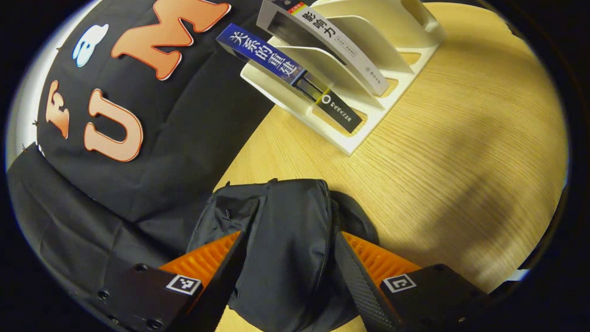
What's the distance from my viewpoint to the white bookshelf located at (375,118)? It's about 25.9cm away.
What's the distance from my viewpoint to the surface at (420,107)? It's about 21.1cm away.
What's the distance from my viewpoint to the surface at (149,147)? It's about 57.6cm away.
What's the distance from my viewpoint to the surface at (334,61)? It's about 19.3cm away.
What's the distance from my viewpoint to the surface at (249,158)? It's about 60.7cm away.
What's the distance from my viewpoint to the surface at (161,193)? It's about 71.1cm away.
